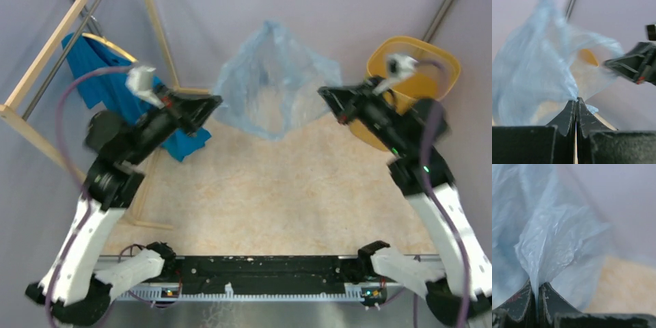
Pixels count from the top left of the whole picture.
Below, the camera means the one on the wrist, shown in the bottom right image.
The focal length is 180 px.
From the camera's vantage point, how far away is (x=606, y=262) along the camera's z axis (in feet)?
2.562

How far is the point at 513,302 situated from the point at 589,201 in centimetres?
69.6

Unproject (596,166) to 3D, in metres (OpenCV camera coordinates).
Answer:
(0.071, -0.266, 0.628)

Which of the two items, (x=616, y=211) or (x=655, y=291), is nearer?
(x=655, y=291)

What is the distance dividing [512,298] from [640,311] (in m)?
0.583

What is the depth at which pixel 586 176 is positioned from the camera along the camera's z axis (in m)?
0.673

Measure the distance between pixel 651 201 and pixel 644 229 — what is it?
0.117 m

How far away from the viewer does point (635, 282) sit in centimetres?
67.2

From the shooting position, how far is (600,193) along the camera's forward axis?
0.689m

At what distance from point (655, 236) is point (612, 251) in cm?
18.8

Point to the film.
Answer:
[549, 238]

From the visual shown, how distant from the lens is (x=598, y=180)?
25.91 inches

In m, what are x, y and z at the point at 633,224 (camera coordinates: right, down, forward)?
(0.210, -0.077, 0.704)

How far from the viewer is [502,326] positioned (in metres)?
0.030

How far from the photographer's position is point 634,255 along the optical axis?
2.528 ft

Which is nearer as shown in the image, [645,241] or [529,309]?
[529,309]

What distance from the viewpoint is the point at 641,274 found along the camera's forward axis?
693mm

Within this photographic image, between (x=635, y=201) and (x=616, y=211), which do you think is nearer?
(x=635, y=201)
